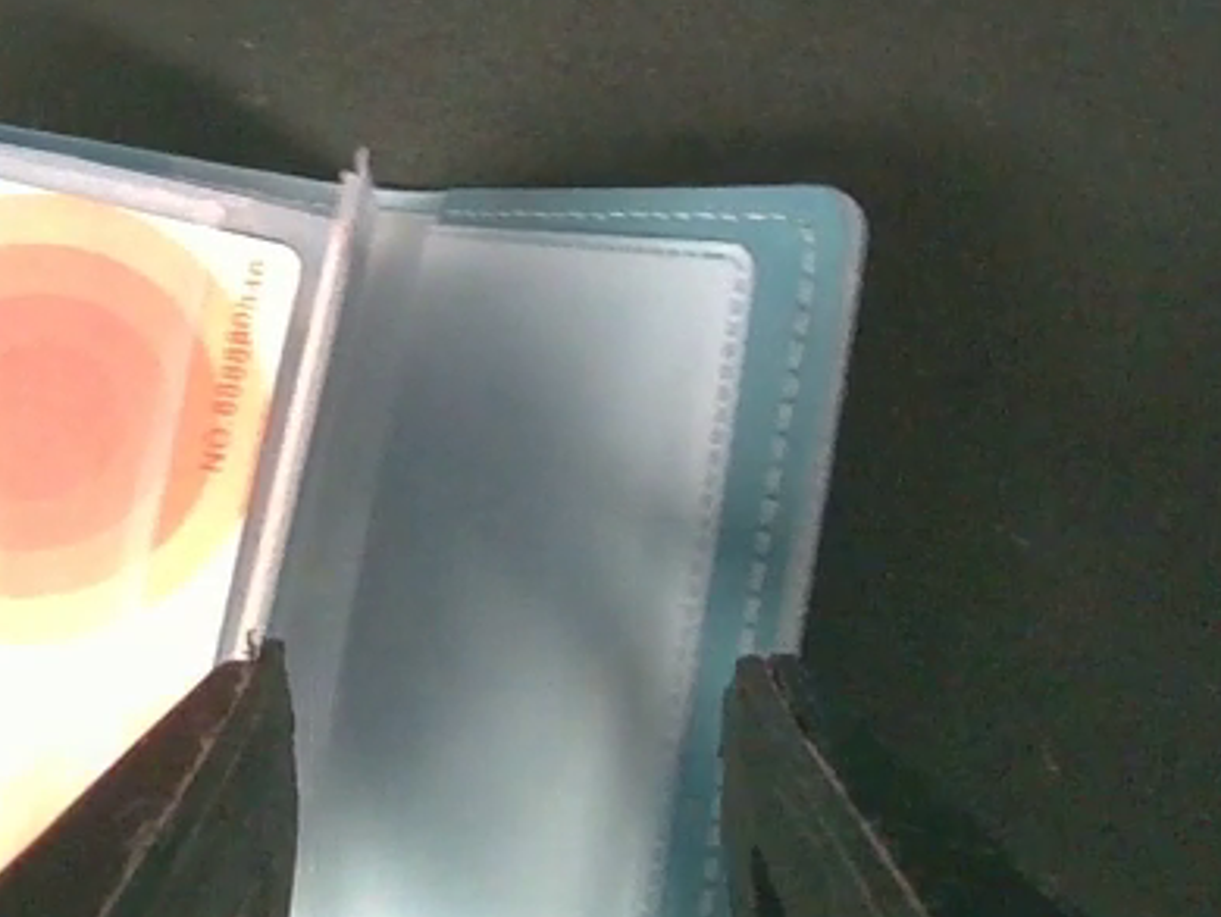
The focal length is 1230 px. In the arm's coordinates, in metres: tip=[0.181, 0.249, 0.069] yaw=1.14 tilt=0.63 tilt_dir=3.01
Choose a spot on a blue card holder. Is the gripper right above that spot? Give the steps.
Blue card holder: at (565, 489)
Spot straight below the gripper: (548, 686)
Offset right in the picture ≈ 0.001 m
Offset up in the picture ≈ 0.018 m
Picture right, in the arm's axes = (cos(yaw), sin(yaw)) = (cos(1.14), sin(1.14)) = (0.418, 0.909)
Picture up, in the arm's axes = (-sin(yaw), cos(yaw)) = (-0.909, 0.418)
Move = offset right * picture right + offset up * picture up = 0.001 * (0.418, 0.909) + 0.018 * (-0.909, 0.418) = (-0.016, 0.008) m
Target = tip + move = (0.181, 0.249) + (-0.016, 0.008) = (0.165, 0.257) m
Distance to move = sqrt((-0.016)^2 + 0.008^2) = 0.018 m
Lined up (within 0.02 m)? 0.018 < 0.02, so yes
